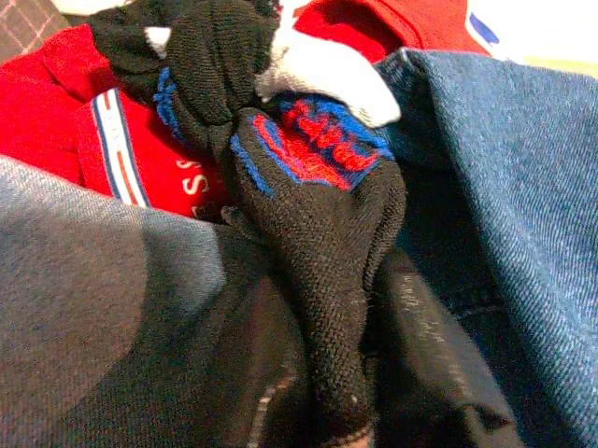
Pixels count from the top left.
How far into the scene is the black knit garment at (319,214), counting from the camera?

2.9 in.

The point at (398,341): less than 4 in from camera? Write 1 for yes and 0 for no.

1

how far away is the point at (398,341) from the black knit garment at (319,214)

1.1 in.

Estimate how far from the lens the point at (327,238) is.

2.8 in.

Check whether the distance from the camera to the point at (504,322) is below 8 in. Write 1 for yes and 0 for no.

1

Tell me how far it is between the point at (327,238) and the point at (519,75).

3.5 in.

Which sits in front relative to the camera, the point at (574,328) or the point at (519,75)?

The point at (574,328).

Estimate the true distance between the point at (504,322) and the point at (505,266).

0.5 in.

